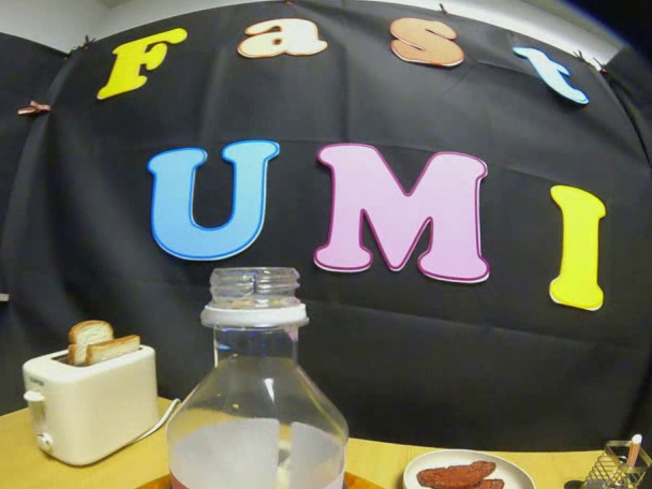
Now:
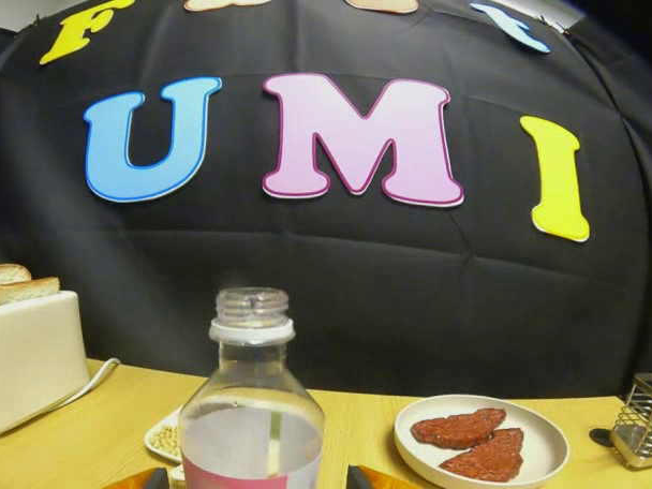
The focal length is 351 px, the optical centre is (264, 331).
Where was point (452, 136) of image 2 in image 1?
[484, 212]
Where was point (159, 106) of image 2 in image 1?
[221, 167]
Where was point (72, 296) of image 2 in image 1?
[150, 352]
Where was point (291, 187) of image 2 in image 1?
[338, 261]
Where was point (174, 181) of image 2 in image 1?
[235, 246]
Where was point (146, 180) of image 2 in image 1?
[210, 241]
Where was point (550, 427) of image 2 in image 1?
[527, 479]
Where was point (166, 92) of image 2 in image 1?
[227, 153]
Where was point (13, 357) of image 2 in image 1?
[103, 404]
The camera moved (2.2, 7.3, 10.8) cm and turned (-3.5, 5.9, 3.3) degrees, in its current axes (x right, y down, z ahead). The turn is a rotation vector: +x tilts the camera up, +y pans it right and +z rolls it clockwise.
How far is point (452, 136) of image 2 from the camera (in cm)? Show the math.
In image 1: (484, 212)
Lens distortion: too large to triangulate
Estimated depth ≈ 44.9 cm
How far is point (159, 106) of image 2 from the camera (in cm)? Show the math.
In image 1: (221, 167)
Lens distortion: too large to triangulate
Estimated depth ≈ 53.7 cm
